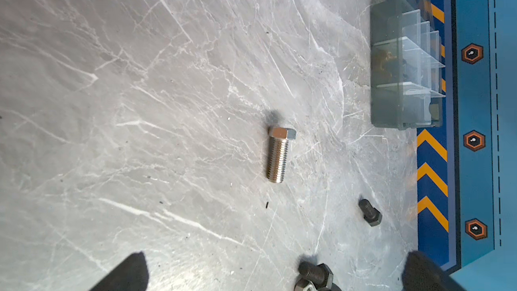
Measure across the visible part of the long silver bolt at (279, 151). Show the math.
Actual span ≈ 5.0 cm
Edges: (275, 182), (283, 127)
Apparent span = √((283 − 275)² + (182 − 127)²) = 56 px
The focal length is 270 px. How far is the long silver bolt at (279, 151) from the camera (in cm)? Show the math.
Distance = focal length × actual span ÷ apparent span = 270 × 5.0 ÷ 56 = 24.1 cm
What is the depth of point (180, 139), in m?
0.20
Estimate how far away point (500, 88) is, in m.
0.62
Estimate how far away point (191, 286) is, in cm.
20.1
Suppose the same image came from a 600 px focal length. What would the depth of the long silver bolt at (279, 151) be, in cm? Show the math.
Distance = focal length × actual span ÷ apparent span = 600 × 5.0 ÷ 56 = 53.6 cm
